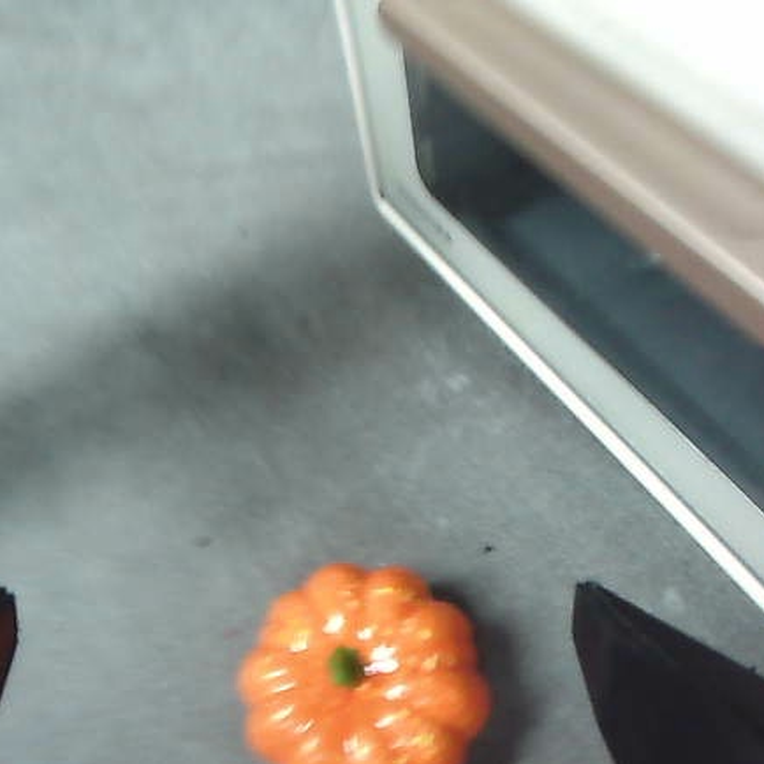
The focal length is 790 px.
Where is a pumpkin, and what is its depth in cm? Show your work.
Position in the image: (363, 710)
Endpoints: (264, 759), (465, 616)
Apparent size = sqrt((465 - 264)^2 + (759 - 616)^2) = 247 px
Actual size: about 8.2 cm
Depth = focal length * actual size / apparent size = 790 * 8.2 / 247 = 26.2 cm
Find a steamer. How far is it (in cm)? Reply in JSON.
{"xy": [562, 370], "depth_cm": 31.2}
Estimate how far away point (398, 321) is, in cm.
38.3
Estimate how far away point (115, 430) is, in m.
0.388
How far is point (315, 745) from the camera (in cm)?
25.4
